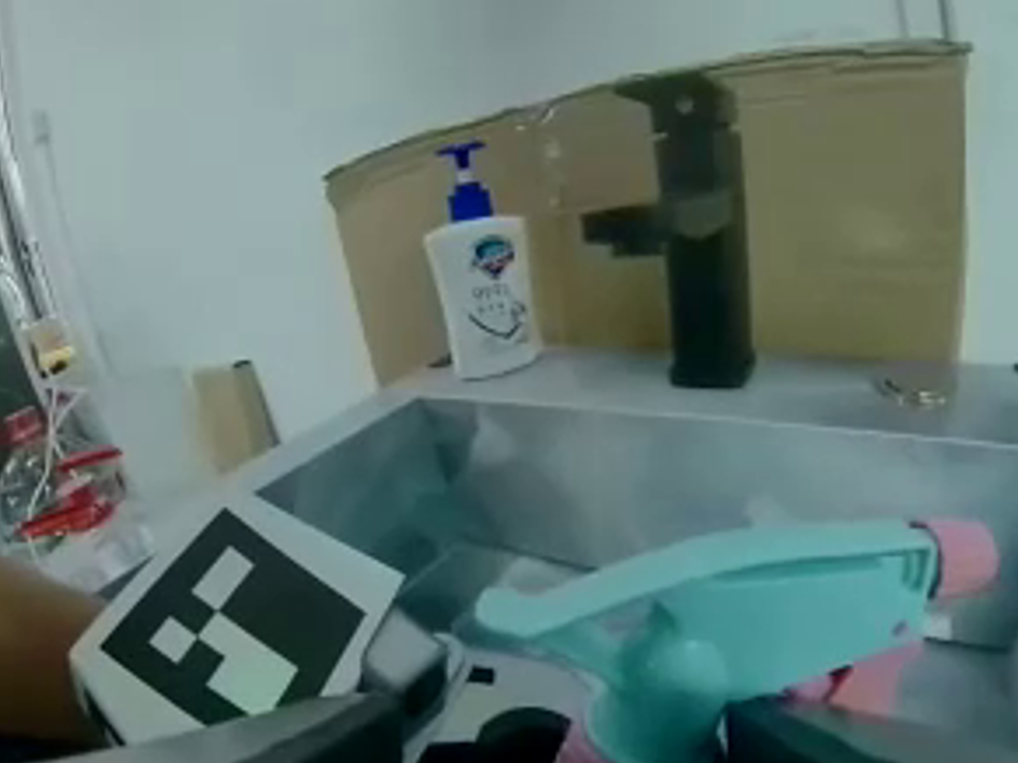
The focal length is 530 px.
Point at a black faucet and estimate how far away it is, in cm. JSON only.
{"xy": [697, 267], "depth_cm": 28.8}
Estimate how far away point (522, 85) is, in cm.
41.4
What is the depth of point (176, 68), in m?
0.64
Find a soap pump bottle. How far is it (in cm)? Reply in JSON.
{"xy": [474, 292], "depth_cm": 37.9}
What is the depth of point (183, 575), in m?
0.13
